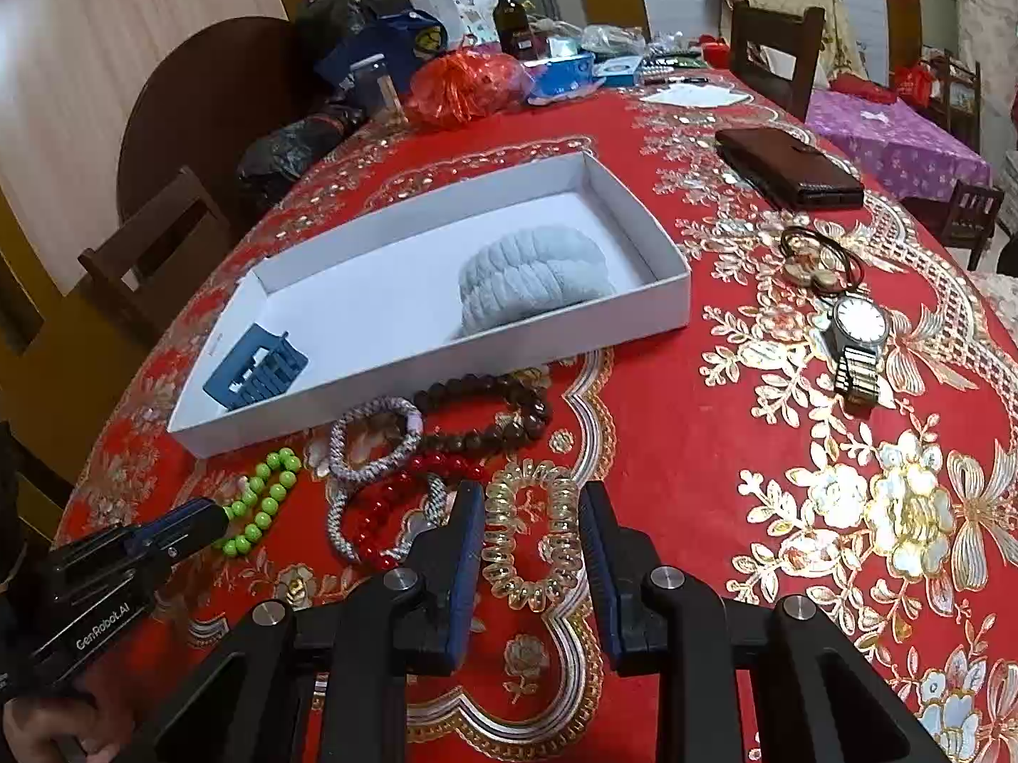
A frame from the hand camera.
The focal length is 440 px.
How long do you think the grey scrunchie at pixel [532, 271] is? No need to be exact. 8 centimeters
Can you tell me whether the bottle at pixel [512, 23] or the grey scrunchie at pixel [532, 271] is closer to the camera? the grey scrunchie
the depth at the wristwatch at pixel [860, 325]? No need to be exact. 18 centimeters
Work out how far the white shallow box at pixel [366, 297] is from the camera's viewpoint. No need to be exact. 32 centimeters
